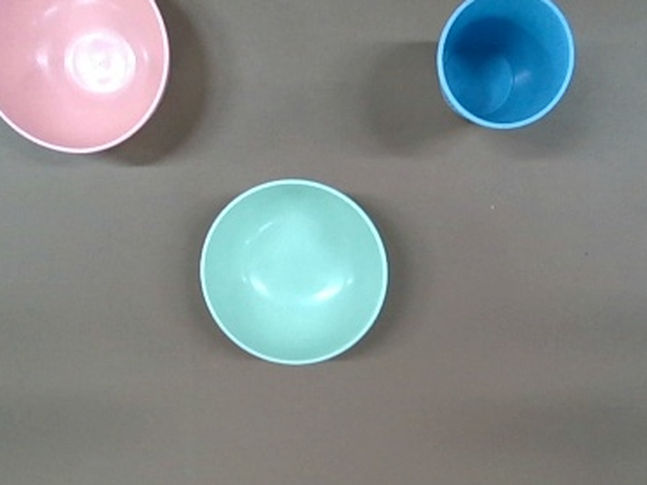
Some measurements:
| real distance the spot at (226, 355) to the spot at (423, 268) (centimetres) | 17.6 |
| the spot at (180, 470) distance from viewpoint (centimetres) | 56.5 |
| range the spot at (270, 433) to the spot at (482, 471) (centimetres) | 18.3 |
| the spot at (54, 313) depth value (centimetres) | 55.7 |
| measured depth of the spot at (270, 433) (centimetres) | 55.7 |
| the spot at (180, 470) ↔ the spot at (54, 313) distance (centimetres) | 16.7 |
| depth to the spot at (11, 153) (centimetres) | 54.5 |
